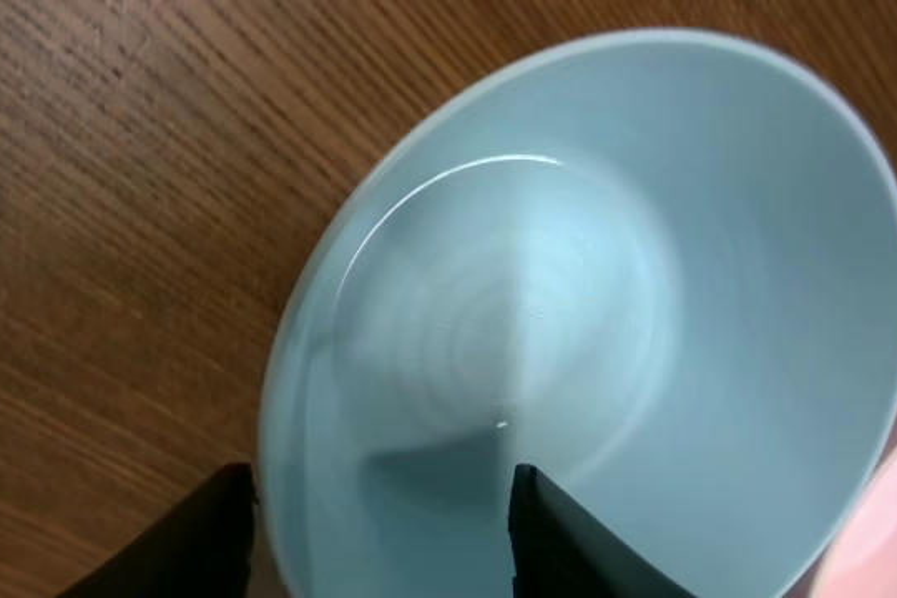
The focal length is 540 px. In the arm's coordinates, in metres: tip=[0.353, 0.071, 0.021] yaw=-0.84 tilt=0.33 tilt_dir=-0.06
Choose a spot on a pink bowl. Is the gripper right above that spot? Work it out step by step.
Pink bowl: pixel (869, 565)
Going straight down, the gripper lands at: (349, 416)
Error right in the image ≈ 0.180 m
Error up in the image ≈ -0.074 m
Image right, in the arm's axes = (cos(yaw), sin(yaw)) = (cos(-0.84), sin(-0.84)) = (0.667, -0.745)
Image up, in the arm's axes = (-sin(yaw), cos(yaw)) = (0.745, 0.667)
Move = error right × image right + error up × image up = 0.180 × (0.667, -0.745) + (-0.074) × (0.745, 0.667) = (0.065, -0.183) m
Target = tip + move = (0.353, 0.071) + (0.065, -0.183) = (0.418, -0.112) m
Distance to move = √(0.065² + (-0.183)²) = 0.194 m
Lined up (within 0.02 m)? 0.194 ≥ 0.02, so no
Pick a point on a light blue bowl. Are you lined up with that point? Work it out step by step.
Light blue bowl: pixel (600, 304)
Going straight down, the gripper lands at: (349, 416)
Error right in the image ≈ 0.064 m
Error up in the image ≈ 0.023 m
Image right, in the arm's axes = (cos(yaw), sin(yaw)) = (cos(-0.84), sin(-0.84)) = (0.667, -0.745)
Image up, in the arm's axes = (-sin(yaw), cos(yaw)) = (0.745, 0.667)
Move = error right × image right + error up × image up = 0.064 × (0.667, -0.745) + 0.023 × (0.745, 0.667) = (0.060, -0.032) m
Target = tip + move = (0.353, 0.071) + (0.060, -0.032) = (0.413, 0.039) m
Distance to move = √(0.060² + (-0.032)²) = 0.068 m
Lined up (within 0.02 m)? 0.068 ≥ 0.02, so no
